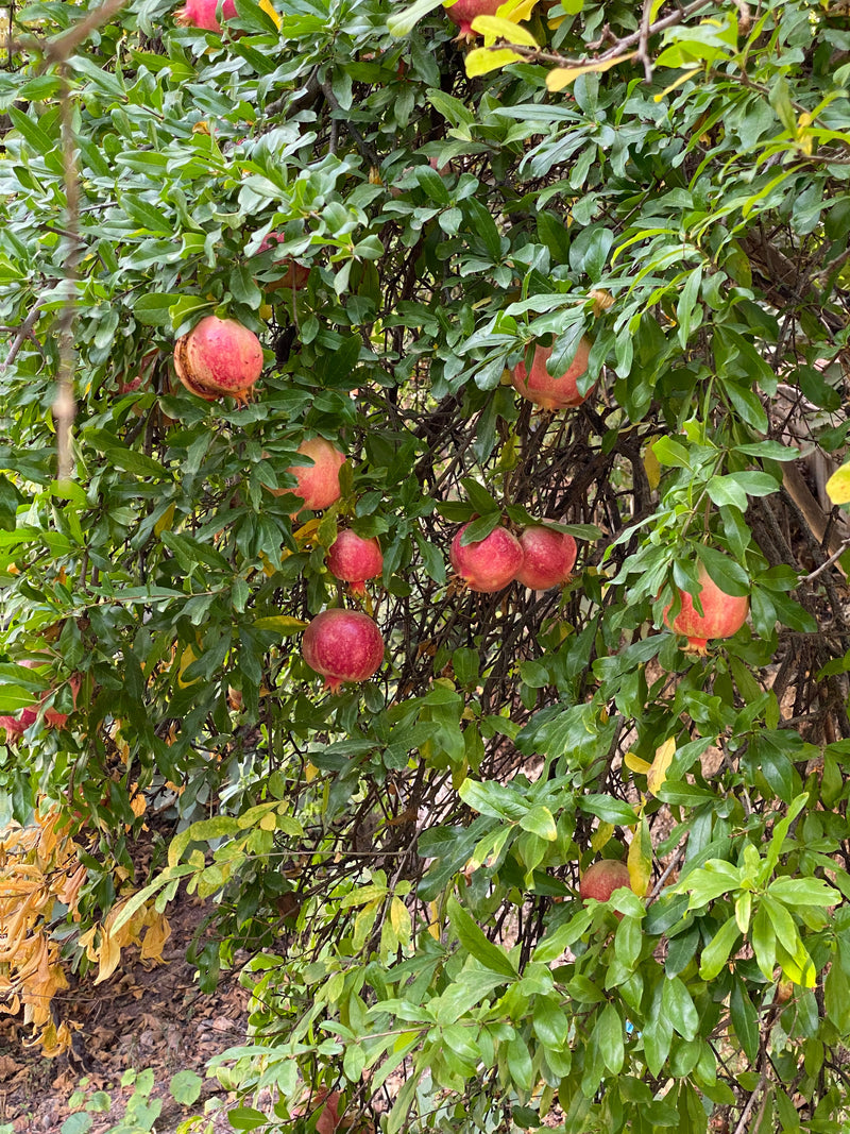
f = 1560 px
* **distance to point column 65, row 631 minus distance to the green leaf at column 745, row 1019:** 0.24 m.
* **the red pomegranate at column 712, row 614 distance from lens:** 1.41 m.
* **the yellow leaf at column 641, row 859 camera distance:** 1.49 m.
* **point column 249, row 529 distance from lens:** 1.56 m.
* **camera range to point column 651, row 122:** 1.49 m.
